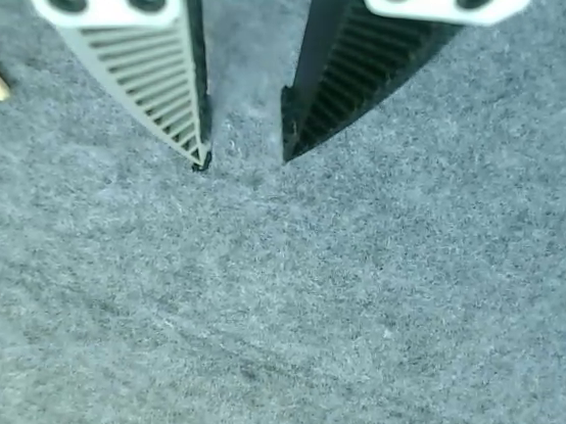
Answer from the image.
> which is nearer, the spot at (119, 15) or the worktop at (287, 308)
The spot at (119, 15).
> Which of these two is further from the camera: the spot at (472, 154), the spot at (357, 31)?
The spot at (472, 154).
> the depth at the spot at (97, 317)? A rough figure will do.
About 17 cm.
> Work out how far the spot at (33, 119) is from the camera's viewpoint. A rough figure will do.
About 15 cm.
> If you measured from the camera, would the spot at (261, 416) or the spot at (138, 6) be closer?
The spot at (138, 6).
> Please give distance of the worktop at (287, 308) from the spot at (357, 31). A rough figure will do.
About 12 cm.
